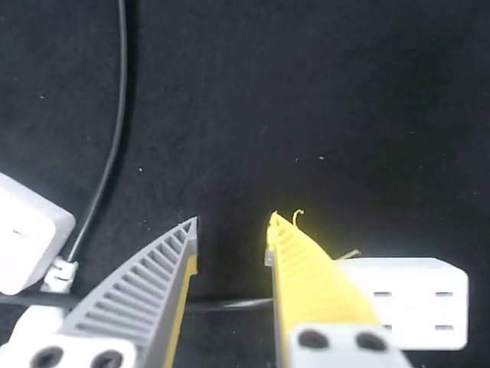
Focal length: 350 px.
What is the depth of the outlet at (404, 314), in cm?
11.8
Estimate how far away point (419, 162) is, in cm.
14.3
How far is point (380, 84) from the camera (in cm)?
14.3
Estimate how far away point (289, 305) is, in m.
0.09
